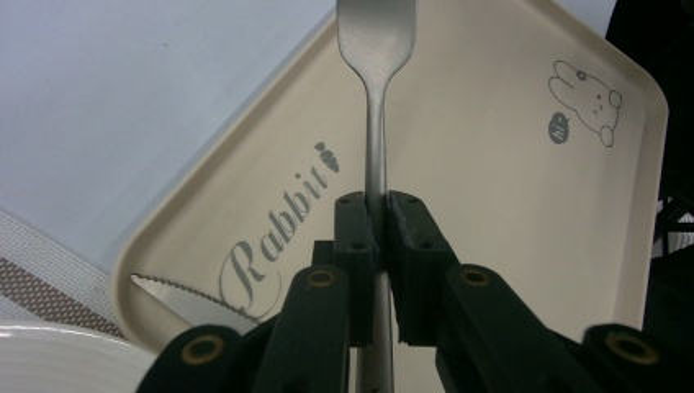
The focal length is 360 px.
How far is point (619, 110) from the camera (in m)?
0.306
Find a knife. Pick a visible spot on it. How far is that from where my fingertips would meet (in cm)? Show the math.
Where the fingertips would meet: pixel (377, 220), depth ≈ 11.4 cm
Knife: pixel (203, 310), depth ≈ 15.9 cm
Ahead = object depth − fingertip depth = 15.9 − 11.4 = 4.5 cm
Right of the fingertips ≈ -7.4 cm
Down from the fingertips ≈ 4.3 cm
Distance = √(ahead² + right² + down²) = √(4.5² + (-7.4)² + 4.3²) = 9.7 cm
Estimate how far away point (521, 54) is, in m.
0.291
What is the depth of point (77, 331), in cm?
11.9
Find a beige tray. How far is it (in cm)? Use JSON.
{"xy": [536, 192], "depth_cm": 24.7}
